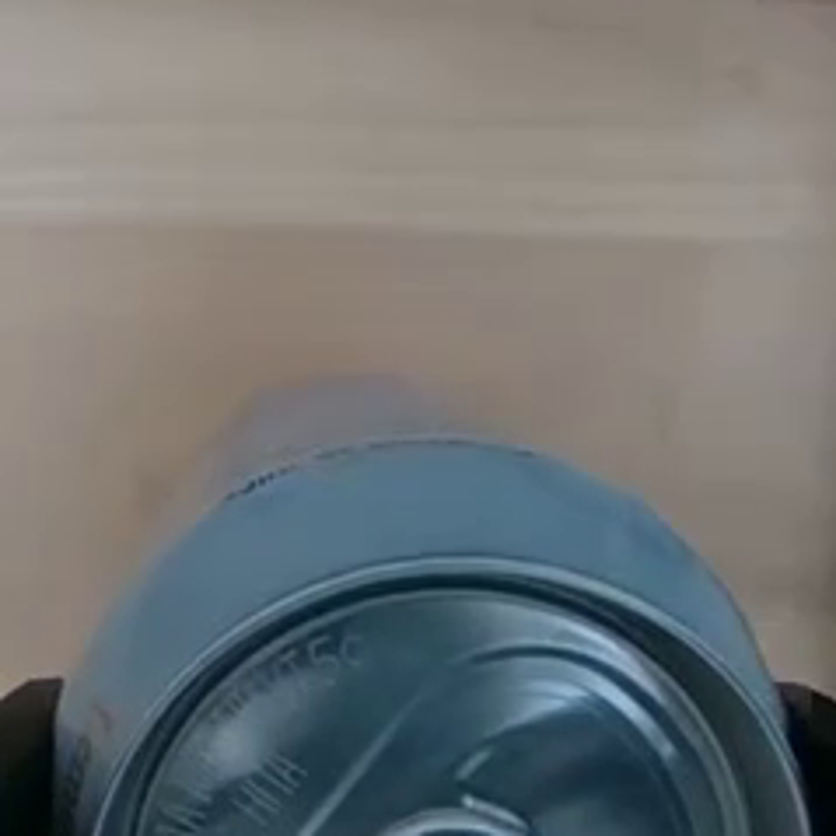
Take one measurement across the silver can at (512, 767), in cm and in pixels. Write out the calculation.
True size ≈ 5.5 cm
Edge pixels: (57, 767), (795, 767)
Size in the image = 795 - 57 = 738 px
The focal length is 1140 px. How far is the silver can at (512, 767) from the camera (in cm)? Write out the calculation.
Depth = focal length · true size / size in the image = 1140 · 5.5 / 738 = 8.5 cm
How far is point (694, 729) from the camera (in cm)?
8.3
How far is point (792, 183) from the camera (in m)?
0.22
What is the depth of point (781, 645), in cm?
23.8
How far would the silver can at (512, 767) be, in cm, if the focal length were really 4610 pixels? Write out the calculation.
Depth = focal length · true size / size in the image = 4610 · 5.5 / 738 = 34.4 cm
